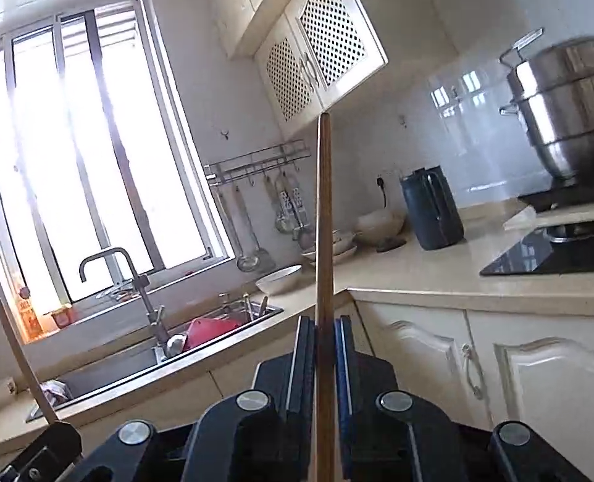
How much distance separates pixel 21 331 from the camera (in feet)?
3.854

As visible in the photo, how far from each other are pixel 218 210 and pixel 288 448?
4.915ft

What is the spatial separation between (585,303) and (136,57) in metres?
1.857

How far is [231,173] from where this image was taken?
1.547 metres

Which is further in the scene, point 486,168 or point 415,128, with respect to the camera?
point 415,128

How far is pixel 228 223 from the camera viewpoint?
1538mm

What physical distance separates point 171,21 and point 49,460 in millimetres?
1824

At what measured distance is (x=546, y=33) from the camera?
76.2cm

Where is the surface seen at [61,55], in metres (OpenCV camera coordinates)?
(-1.106, -0.834, 1.357)

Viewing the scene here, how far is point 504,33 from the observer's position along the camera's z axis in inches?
34.75

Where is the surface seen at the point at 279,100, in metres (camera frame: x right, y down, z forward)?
(-0.081, -0.602, 1.559)

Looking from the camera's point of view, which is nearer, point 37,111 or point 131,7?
point 37,111

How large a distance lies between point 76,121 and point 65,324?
85.0 cm

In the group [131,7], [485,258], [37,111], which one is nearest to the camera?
[485,258]

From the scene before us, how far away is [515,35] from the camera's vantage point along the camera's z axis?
2.802ft

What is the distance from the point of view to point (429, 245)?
42.23 inches

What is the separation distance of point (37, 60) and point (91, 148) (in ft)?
1.848

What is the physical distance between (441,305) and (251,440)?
723 mm

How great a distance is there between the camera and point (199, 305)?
1429 mm

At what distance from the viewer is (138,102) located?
4.975 feet

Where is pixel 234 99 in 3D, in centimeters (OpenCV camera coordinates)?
(-28.0, -62.1, 158.2)

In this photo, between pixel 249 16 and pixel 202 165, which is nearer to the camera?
pixel 249 16

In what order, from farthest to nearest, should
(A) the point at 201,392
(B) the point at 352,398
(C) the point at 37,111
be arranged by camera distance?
(C) the point at 37,111
(A) the point at 201,392
(B) the point at 352,398
